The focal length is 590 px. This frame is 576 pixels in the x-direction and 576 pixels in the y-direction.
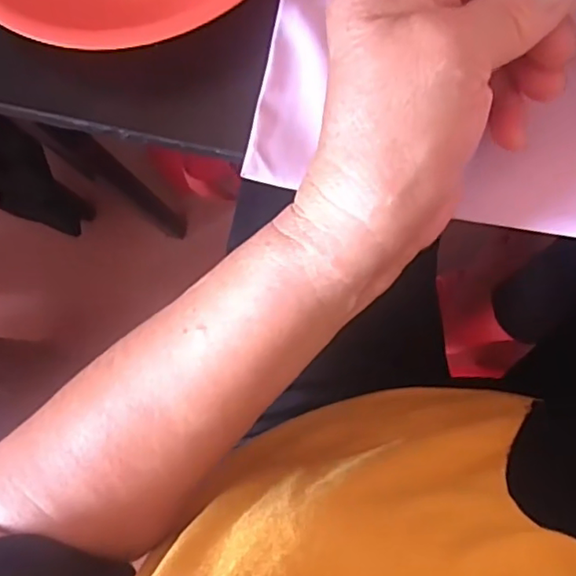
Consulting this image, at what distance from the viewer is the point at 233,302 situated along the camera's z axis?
0.219 metres

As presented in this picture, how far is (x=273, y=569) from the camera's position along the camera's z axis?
178mm

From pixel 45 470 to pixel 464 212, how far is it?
21.1 cm

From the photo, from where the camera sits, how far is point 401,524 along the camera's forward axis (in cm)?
19.5

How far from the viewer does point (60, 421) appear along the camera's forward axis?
9.83 inches

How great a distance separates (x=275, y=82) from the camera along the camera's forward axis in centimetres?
27.3

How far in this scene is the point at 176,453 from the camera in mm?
243

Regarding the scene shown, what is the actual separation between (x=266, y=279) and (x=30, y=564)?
15.3 centimetres

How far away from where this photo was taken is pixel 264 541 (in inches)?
7.56

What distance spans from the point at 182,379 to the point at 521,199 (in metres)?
0.162

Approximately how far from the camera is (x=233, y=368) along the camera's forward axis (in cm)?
22.6

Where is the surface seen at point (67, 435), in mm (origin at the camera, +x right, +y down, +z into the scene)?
(-92, 63, 244)

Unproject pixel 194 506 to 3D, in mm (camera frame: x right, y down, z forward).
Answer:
(-42, 99, 259)

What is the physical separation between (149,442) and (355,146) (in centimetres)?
14.1

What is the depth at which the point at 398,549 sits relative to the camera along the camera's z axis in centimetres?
18.4

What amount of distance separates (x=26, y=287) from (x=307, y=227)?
42.20 inches

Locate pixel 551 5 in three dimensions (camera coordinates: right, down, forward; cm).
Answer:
(8.7, -9.3, 20.3)
